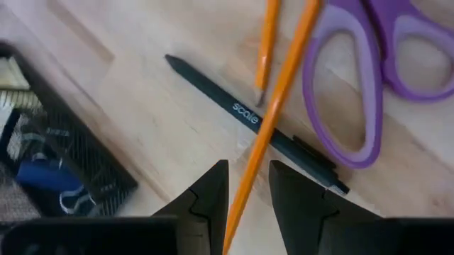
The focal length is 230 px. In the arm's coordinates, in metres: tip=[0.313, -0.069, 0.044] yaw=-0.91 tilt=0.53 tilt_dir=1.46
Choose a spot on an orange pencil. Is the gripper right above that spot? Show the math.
Orange pencil: at (273, 112)
Where the gripper would land: (263, 163)
Gap right in the image: about 0.006 m
Gap up in the image: about 0.029 m
Image right, in the arm's axes = (cos(yaw), sin(yaw)) = (cos(-0.91), sin(-0.91)) = (0.614, -0.790)
Image up, in the arm's axes = (-sin(yaw), cos(yaw)) = (0.790, 0.614)
Move = gap right * image right + gap up * image up = 0.006 * (0.614, -0.790) + 0.029 * (0.790, 0.614) = (0.027, 0.013) m
Goal = tip + move = (0.313, -0.069) + (0.027, 0.013) = (0.340, -0.056) m
Distance to move = sqrt(0.027^2 + 0.013^2) = 0.030 m
Lined up (within 0.02 m)? 0.030 >= 0.02, so no
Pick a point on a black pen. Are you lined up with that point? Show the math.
Black pen: at (247, 118)
Where the gripper would land: (263, 163)
Gap right in the image: about -0.011 m
Gap up in the image: about 0.027 m
Image right, in the arm's axes = (cos(yaw), sin(yaw)) = (cos(-0.91), sin(-0.91)) = (0.614, -0.790)
Image up, in the arm's axes = (-sin(yaw), cos(yaw)) = (0.790, 0.614)
Move = gap right * image right + gap up * image up = -0.011 * (0.614, -0.790) + 0.027 * (0.790, 0.614) = (0.015, 0.025) m
Goal = tip + move = (0.313, -0.069) + (0.015, 0.025) = (0.328, -0.044) m
Distance to move = sqrt(0.015^2 + 0.025^2) = 0.029 m
Lined up (within 0.02 m)? 0.029 >= 0.02, so no
